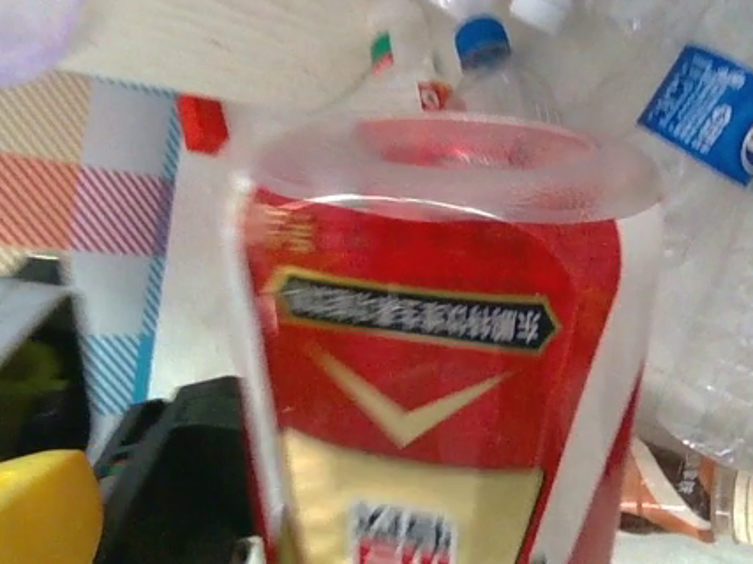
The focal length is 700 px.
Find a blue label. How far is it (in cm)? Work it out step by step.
Position in the image: (713, 108)
Edge pixels: (695, 155), (747, 70)
Size in pixels = √((747 - 695)² + (155 - 70)²) = 100 px
Physical size ≈ 3.9 cm
Distance from the camera = focal length · physical size / size in pixels = 700 · 3.9 / 100 = 27.3 cm
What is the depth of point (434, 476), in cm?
9.7
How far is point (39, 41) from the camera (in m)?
0.36
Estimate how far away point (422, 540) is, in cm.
10.1
